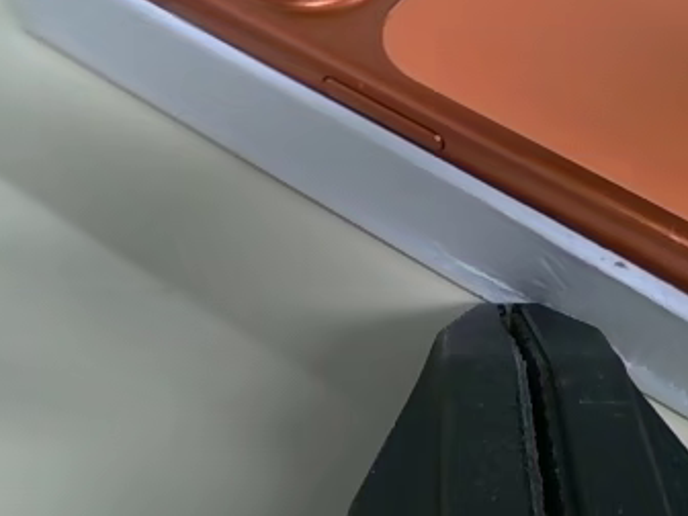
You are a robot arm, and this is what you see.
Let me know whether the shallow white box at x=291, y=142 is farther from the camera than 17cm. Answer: no
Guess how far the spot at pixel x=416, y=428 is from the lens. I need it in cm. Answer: The spot at pixel x=416, y=428 is at a depth of 6.8cm.
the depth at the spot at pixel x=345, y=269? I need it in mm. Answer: The spot at pixel x=345, y=269 has a depth from the camera of 106mm.
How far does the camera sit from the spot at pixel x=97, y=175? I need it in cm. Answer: Looking through the camera, the spot at pixel x=97, y=175 is about 11.0cm away.
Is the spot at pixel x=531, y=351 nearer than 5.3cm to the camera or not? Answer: no
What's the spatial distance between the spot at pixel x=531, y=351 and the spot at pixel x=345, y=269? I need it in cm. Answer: The distance of the spot at pixel x=531, y=351 from the spot at pixel x=345, y=269 is about 3.3cm.
